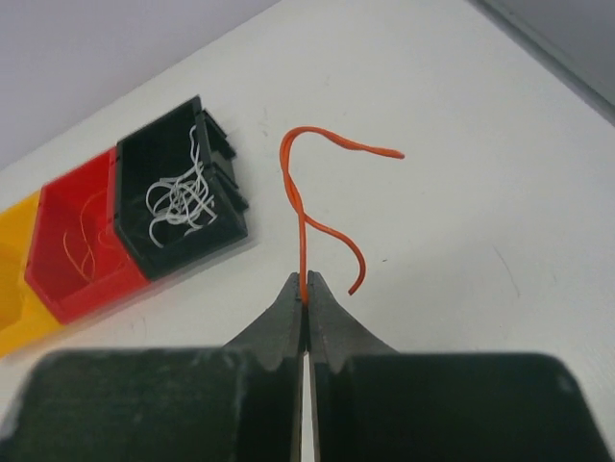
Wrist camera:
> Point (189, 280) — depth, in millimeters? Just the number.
411
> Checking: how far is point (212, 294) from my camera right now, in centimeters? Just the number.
39.0
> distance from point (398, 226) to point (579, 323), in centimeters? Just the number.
15.4
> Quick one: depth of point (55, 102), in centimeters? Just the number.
66.1
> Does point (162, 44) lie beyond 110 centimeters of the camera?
no
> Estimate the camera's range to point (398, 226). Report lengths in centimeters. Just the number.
34.5
